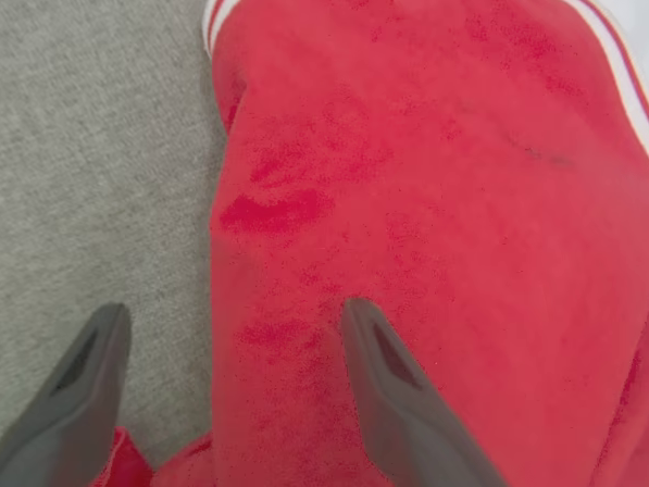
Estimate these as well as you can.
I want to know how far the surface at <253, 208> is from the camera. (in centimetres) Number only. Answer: 12.6
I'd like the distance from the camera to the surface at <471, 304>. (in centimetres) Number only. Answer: 13.5
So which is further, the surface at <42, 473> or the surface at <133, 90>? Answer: surface at <133, 90>
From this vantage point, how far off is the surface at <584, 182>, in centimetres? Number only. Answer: 16.6
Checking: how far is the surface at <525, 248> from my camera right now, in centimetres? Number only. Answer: 14.7
